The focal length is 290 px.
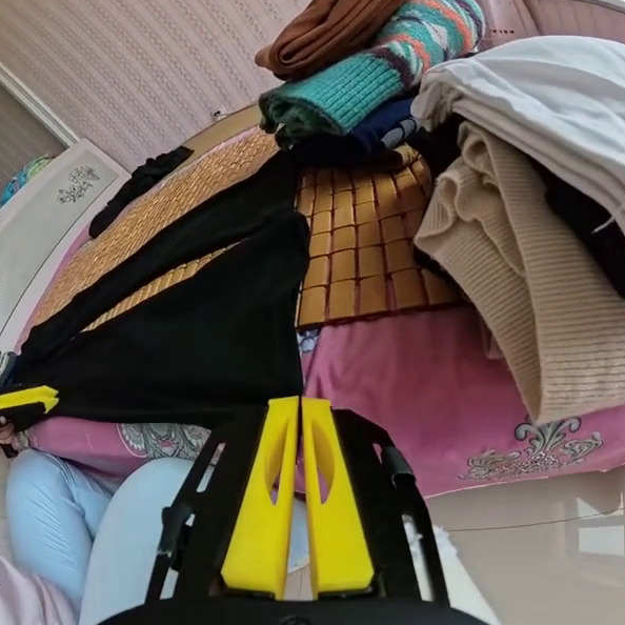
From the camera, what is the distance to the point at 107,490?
471 millimetres

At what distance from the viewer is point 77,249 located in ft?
4.052

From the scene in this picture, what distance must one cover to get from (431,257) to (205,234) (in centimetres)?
34.1

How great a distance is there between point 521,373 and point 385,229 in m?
0.181

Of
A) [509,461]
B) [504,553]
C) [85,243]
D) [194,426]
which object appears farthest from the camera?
[85,243]

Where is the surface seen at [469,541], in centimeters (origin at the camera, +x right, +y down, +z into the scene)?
(33.2, 42.7, 41.8)

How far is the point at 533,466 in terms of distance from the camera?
170 mm

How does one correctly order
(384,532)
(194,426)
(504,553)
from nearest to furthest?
(384,532), (194,426), (504,553)

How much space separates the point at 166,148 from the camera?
1713mm

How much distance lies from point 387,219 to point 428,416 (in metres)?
0.183

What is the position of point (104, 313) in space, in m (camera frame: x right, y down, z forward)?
(-0.370, -0.021, 0.460)

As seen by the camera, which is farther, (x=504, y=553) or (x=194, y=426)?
(x=504, y=553)

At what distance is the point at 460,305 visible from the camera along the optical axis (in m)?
0.184

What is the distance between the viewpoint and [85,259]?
3.021 feet

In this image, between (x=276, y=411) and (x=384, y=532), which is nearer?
(x=384, y=532)

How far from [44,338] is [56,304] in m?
0.338

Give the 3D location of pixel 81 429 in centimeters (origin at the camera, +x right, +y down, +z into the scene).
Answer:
(-32.3, 14.0, 30.9)

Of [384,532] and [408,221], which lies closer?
[384,532]

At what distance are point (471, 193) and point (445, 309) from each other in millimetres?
78

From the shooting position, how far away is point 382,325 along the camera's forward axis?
0.657 feet

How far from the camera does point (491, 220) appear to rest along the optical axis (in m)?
0.128

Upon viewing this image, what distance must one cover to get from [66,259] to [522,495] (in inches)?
78.11

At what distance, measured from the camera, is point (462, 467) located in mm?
184
